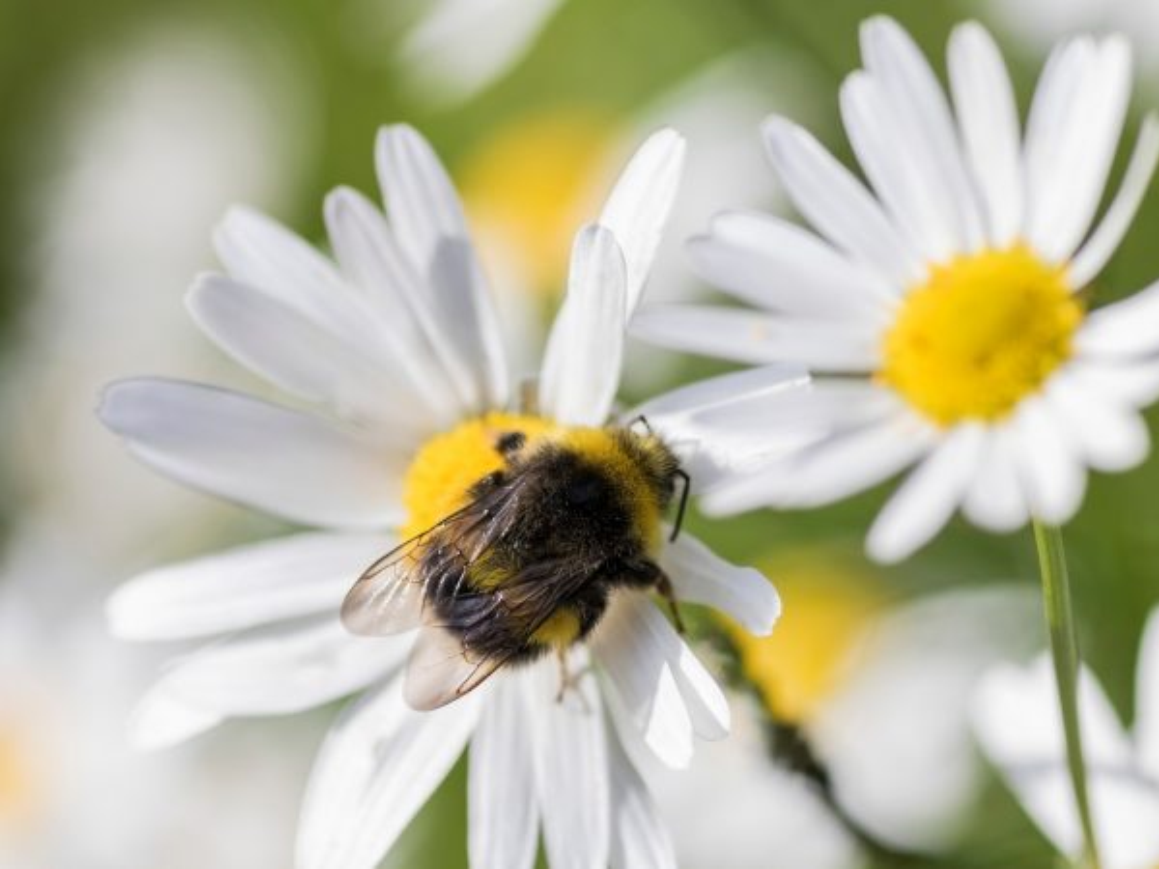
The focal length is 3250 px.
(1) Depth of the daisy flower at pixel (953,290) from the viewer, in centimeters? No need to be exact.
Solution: Looks like 17 cm.
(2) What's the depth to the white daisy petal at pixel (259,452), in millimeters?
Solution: Roughly 172 mm from the viewpoint.
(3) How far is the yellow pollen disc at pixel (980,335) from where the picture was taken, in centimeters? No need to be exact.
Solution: Looks like 17 cm.
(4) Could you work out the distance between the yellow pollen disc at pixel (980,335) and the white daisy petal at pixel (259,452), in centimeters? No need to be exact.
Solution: About 4 cm.
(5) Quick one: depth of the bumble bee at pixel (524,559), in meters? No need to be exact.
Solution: That's 0.17 m.
